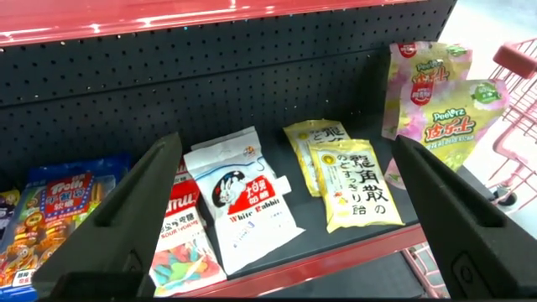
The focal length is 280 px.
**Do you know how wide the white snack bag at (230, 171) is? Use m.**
Roughly 0.123 m

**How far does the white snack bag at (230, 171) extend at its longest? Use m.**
Roughly 0.208 m

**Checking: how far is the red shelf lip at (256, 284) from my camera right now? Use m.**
Roughly 0.420 m

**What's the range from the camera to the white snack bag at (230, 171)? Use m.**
Roughly 0.482 m

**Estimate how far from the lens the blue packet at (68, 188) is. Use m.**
Roughly 0.466 m

